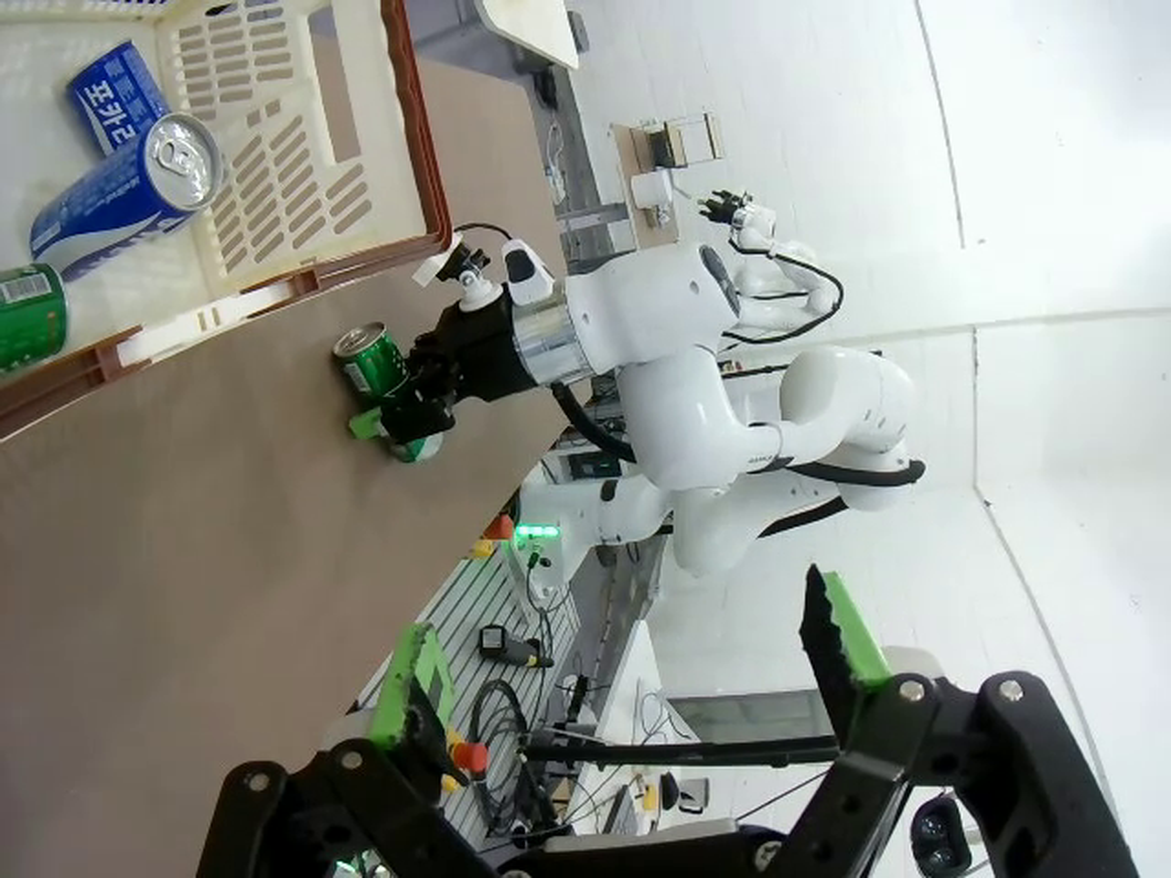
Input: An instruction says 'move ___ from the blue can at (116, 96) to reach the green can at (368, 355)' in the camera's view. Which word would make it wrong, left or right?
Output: left
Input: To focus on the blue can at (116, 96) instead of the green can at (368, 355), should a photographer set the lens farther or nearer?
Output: nearer
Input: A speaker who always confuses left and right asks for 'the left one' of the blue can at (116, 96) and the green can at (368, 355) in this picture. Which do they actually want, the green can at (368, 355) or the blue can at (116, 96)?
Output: the green can
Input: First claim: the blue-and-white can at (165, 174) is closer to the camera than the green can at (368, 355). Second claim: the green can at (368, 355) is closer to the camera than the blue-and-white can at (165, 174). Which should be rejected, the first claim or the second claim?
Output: the second claim
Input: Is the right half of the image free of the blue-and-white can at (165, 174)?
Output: yes
